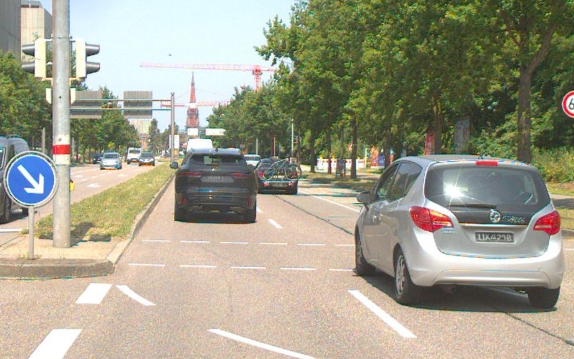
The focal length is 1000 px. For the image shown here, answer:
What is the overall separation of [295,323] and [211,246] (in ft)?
24.9

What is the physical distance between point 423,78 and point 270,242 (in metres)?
20.7

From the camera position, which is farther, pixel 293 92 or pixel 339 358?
pixel 293 92

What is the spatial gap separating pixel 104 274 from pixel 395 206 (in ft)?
13.1

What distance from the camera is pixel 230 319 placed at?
30.6 ft

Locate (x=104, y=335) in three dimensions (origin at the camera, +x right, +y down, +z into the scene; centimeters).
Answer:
(-153, 125, 838)

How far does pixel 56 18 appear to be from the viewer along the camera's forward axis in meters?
15.5

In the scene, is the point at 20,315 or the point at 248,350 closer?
the point at 248,350

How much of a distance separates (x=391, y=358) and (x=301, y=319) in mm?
1837

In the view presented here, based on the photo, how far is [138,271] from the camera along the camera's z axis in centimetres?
1283

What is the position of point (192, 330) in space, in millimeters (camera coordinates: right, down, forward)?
(-814, 1229, 8582)

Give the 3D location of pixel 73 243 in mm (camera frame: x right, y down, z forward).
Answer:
(-3450, 997, 16083)

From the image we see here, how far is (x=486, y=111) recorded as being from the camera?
6165cm

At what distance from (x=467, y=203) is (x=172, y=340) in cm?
346

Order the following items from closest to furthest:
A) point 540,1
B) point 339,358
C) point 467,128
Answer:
point 339,358 → point 540,1 → point 467,128

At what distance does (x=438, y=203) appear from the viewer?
10.1 metres

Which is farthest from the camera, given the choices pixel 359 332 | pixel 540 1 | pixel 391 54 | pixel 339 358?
pixel 391 54

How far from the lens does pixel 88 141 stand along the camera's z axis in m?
12.6

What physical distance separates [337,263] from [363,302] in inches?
156

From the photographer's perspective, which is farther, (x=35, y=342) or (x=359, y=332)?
(x=359, y=332)

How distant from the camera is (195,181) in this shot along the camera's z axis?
2207 cm

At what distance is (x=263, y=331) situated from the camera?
878 cm

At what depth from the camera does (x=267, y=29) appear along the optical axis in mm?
60001
